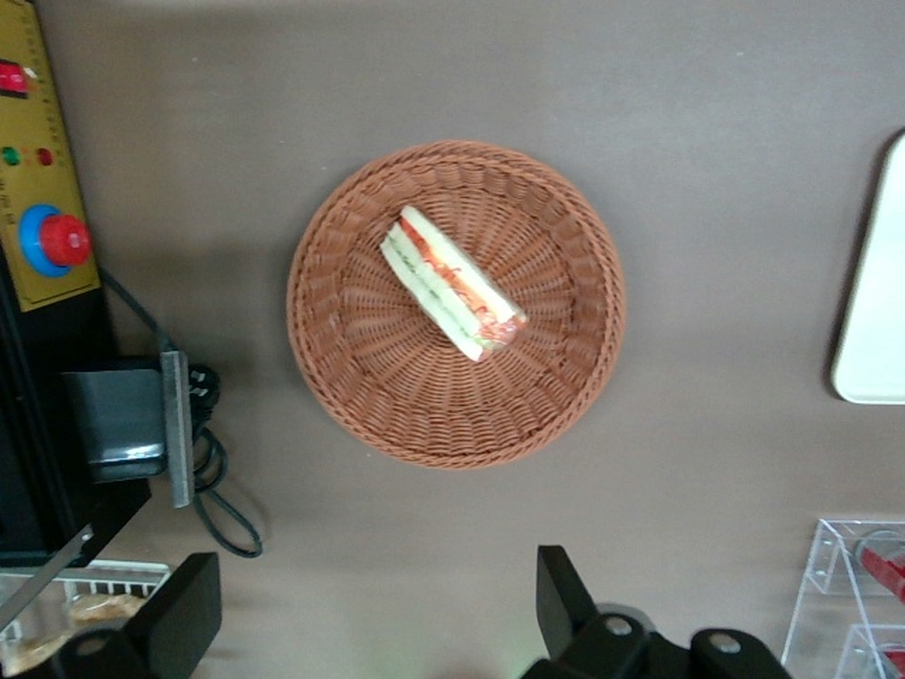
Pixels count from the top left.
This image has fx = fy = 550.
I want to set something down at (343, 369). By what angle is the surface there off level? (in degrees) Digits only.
54
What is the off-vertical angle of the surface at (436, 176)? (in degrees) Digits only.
31
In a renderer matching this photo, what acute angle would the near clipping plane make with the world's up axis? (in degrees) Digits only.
73
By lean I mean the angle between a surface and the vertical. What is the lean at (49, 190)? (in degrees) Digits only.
0
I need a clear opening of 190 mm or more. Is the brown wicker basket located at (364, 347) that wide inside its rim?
yes
